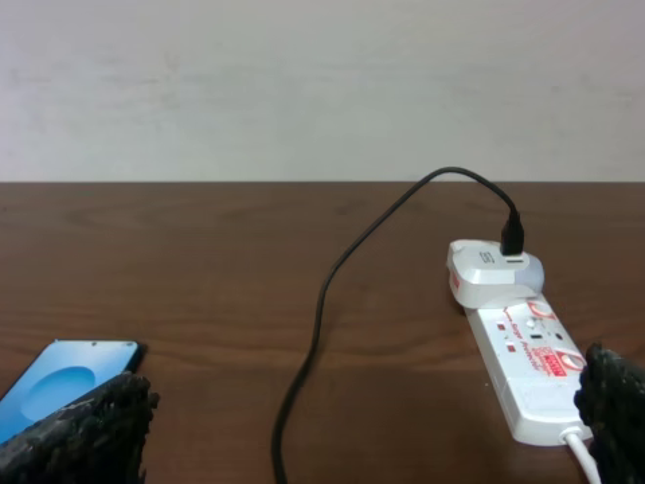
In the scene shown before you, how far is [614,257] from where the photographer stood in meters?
0.43

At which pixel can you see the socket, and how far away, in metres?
(527, 356), 0.288 metres

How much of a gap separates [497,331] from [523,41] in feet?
1.27

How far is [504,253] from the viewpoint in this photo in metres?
0.34

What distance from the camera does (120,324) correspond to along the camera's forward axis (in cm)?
37.1

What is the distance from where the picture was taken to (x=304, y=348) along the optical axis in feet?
1.12

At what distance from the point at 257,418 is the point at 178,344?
0.325ft

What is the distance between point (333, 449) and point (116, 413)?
210 mm

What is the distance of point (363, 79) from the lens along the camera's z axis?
1.799 feet

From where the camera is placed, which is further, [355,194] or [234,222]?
[355,194]

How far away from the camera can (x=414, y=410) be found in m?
0.29

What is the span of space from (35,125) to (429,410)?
0.61m

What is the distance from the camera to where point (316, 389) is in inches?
12.05

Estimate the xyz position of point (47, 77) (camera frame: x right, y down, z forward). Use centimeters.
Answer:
(-34.5, -20.7, 56.5)

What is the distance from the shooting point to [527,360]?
0.937ft

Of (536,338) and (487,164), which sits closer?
(536,338)

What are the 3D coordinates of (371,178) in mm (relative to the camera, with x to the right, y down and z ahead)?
(70, -90, 611)

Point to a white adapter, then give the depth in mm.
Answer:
[485, 265], 329 mm

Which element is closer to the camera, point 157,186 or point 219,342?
point 219,342
